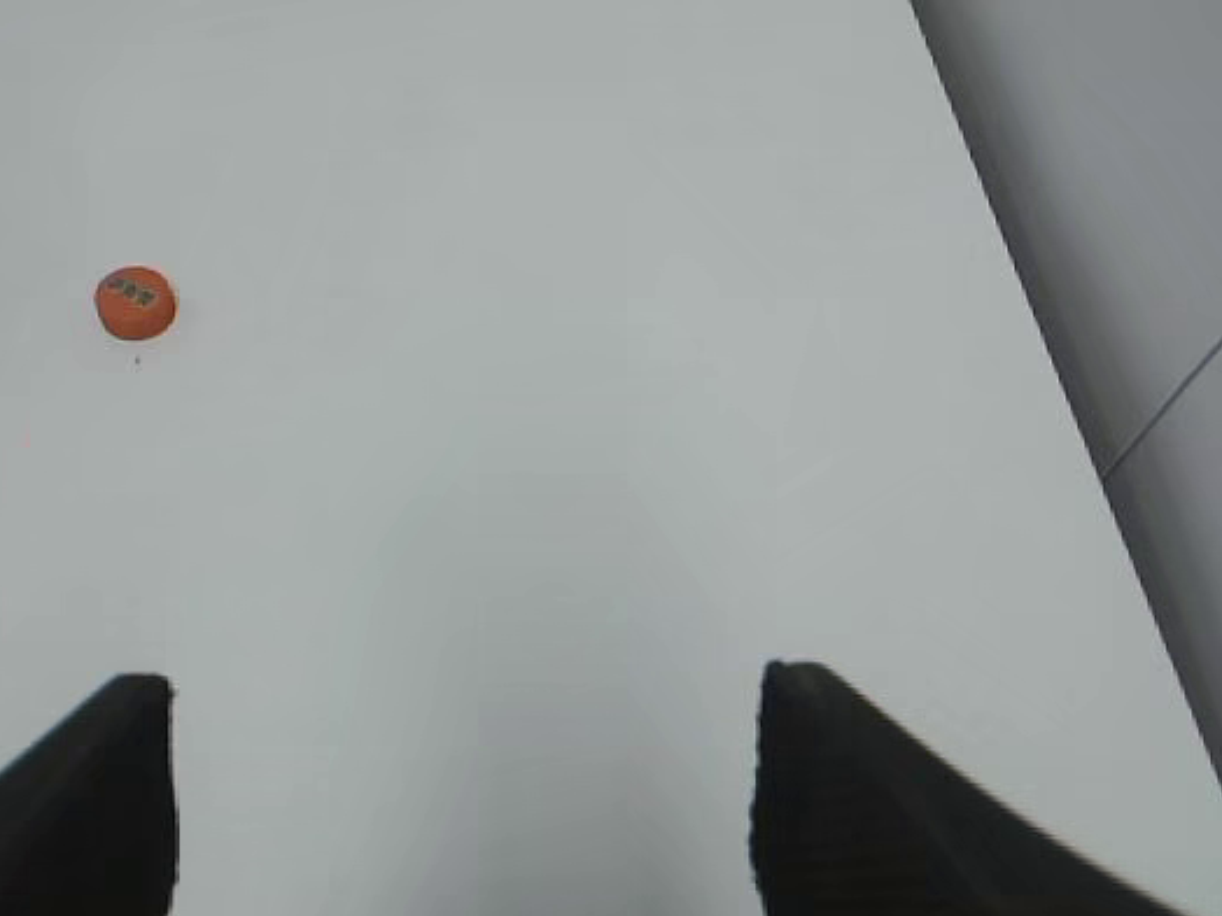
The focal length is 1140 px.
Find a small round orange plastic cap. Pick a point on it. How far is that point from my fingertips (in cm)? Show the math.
Where the fingertips would meet: at (473, 755), depth ~ 12.1 cm
Small round orange plastic cap: at (134, 297), depth ~ 45.3 cm
Ahead = object depth - fingertip depth = 45.3 - 12.1 = 33.2 cm
Right of the fingertips ~ -13.7 cm
Down from the fingertips ~ -11.2 cm
Distance = sqrt(ahead**2 + right**2 + down**2) = sqrt(33.2**2 + (-13.7)**2 + (-11.2)**2) = 37.6 cm
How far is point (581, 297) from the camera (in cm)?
47.3
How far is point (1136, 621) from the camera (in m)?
0.402
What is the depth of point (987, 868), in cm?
8.1
